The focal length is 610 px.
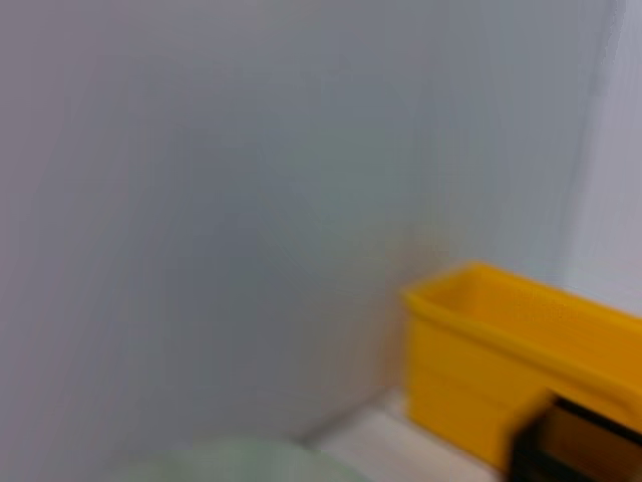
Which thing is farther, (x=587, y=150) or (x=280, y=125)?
(x=587, y=150)

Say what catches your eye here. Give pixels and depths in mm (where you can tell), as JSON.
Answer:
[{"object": "yellow trash can", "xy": [513, 352], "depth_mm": 445}, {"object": "pen holder", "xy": [578, 442]}]

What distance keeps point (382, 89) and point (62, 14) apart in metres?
0.262

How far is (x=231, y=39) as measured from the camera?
358 mm

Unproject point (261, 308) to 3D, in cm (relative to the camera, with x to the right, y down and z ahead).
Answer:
(-3.9, 4.7, 44.6)

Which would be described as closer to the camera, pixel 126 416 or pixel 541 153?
pixel 126 416

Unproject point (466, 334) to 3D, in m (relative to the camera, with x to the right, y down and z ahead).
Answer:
(0.117, 0.070, 0.472)

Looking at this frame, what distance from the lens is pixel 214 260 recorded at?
40.1cm

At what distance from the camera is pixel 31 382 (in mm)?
331

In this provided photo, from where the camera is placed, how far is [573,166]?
81.7 cm

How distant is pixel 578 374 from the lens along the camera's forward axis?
41.4cm

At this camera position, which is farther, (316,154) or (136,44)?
(316,154)

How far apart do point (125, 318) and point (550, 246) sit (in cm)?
63.8

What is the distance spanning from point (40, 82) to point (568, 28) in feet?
1.936

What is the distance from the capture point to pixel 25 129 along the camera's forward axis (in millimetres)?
289

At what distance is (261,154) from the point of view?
0.404 m

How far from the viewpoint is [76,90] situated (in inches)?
11.83

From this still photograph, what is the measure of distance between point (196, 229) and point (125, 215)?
0.051m
